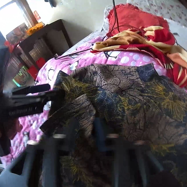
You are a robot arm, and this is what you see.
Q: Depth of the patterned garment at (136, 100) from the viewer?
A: About 12.3 cm
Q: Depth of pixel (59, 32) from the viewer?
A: About 131.4 cm
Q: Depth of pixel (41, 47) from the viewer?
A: About 168.6 cm
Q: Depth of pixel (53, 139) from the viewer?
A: About 6.8 cm
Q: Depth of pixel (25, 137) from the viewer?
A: About 18.2 cm
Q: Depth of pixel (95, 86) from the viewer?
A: About 15.6 cm
